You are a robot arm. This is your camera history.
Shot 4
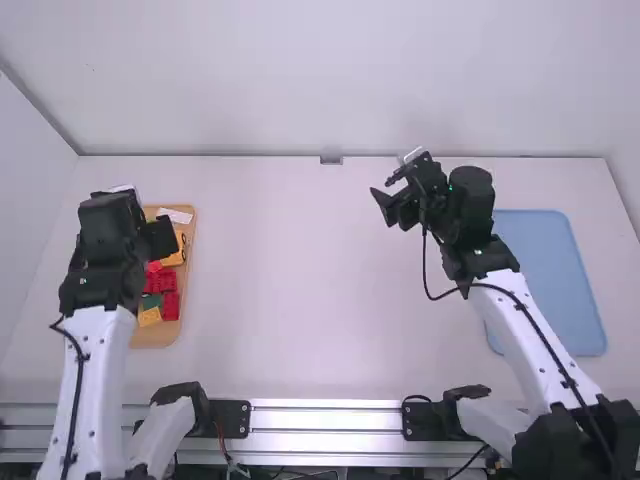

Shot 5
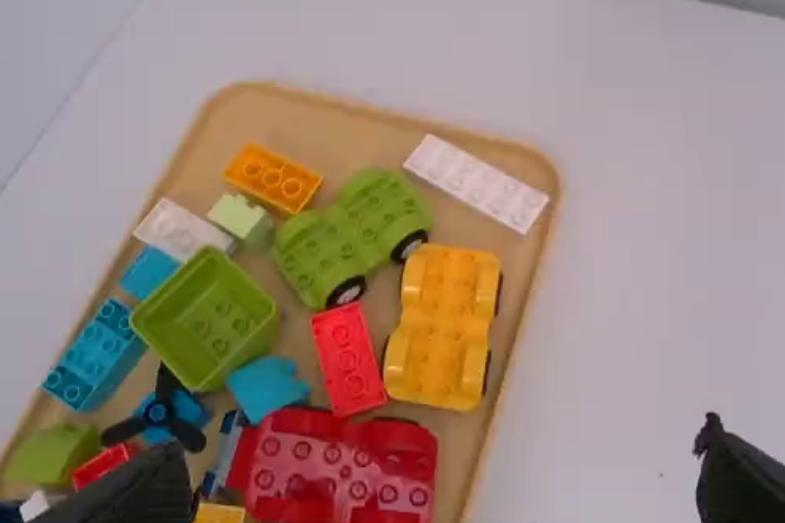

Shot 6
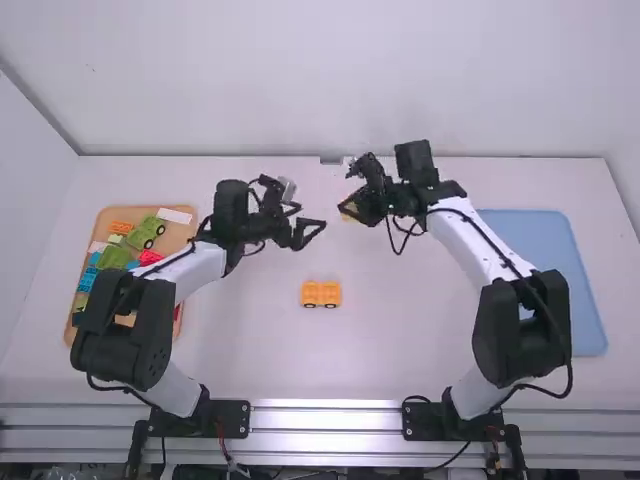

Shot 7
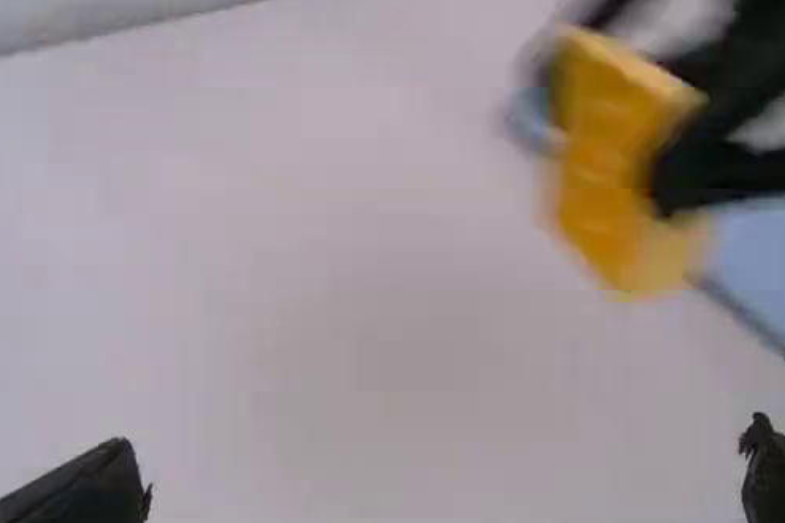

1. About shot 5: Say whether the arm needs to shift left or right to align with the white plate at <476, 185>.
right
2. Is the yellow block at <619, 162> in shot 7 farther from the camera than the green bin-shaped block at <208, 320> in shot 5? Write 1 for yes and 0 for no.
0
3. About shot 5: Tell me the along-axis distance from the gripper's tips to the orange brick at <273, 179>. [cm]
31.6
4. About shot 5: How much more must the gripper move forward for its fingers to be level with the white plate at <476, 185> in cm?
31.3
